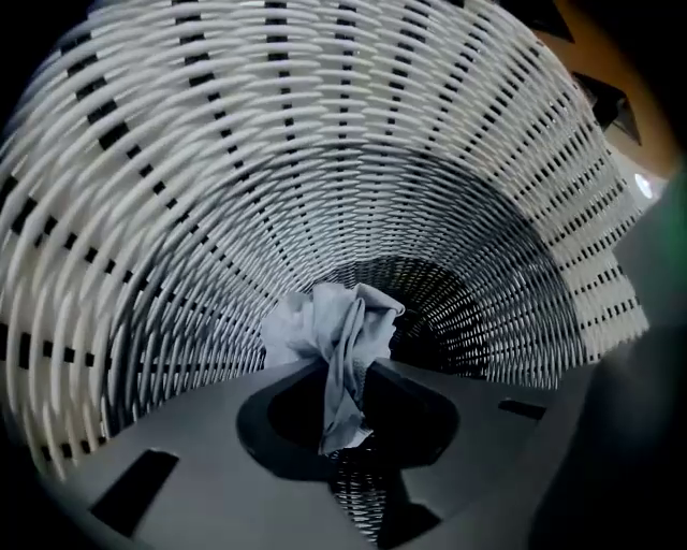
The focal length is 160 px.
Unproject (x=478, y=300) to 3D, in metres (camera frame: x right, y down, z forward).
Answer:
(0.231, 0.040, 0.229)

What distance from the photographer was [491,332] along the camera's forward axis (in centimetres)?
20.4

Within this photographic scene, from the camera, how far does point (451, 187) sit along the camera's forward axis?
14.0 cm

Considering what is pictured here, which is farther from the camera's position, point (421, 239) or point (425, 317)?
point (425, 317)

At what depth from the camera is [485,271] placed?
0.202 meters

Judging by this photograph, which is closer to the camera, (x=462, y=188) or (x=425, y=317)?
(x=462, y=188)

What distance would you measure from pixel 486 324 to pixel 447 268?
121 millimetres

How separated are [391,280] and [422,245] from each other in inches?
3.30

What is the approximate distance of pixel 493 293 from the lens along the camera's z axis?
0.664 feet

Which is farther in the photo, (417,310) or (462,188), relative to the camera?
(417,310)

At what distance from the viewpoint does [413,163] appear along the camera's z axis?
0.399 feet

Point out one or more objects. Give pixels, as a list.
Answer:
- crumpled grey cloth [329, 329]
- white wicker basket [321, 141]

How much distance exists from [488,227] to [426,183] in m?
0.104

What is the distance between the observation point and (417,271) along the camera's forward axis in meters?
0.264

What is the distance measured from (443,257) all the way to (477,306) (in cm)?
11.2

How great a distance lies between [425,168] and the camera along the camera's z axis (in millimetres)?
125

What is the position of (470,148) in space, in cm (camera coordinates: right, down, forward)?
(11.3, -11.3, 9.8)

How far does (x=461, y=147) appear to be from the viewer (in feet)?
0.328
